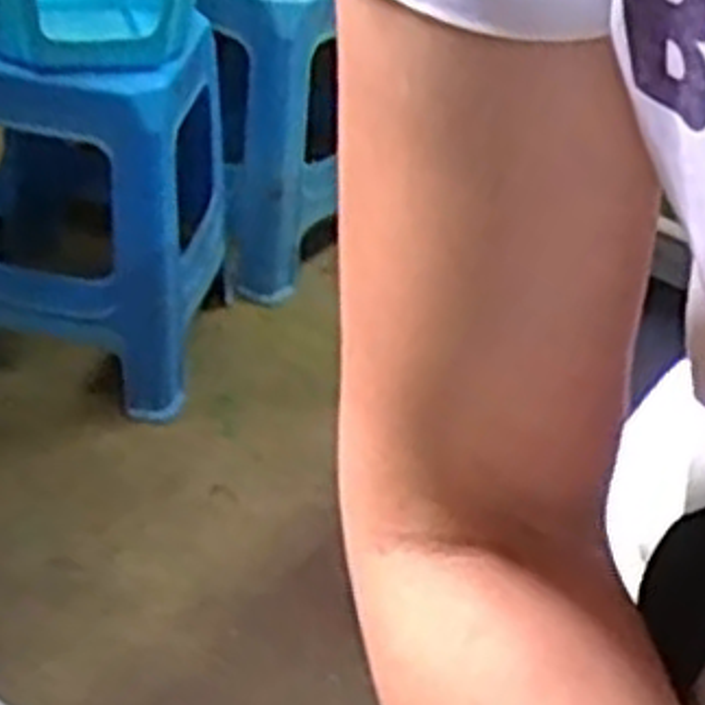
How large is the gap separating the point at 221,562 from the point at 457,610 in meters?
1.255

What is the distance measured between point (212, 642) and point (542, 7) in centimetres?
127.7

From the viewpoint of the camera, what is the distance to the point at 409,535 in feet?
1.071

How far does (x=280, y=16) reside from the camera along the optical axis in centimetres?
184.2

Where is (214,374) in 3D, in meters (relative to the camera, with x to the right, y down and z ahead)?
(-0.190, 0.031, 1.781)

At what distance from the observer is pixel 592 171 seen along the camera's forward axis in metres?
0.269

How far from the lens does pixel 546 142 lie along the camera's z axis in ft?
0.870

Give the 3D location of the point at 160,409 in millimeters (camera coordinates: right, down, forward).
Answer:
(-255, 76, 1715)

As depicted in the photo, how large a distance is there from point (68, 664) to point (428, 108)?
4.042 feet

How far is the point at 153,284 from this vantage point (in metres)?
1.680

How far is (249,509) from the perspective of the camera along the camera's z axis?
5.313 feet

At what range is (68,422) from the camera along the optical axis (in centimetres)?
166.6

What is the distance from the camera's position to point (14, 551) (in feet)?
4.891

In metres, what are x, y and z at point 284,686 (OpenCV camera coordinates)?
(-0.075, 0.370, 1.410)

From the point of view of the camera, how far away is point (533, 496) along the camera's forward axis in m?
0.329

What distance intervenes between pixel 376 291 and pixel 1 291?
4.614 ft
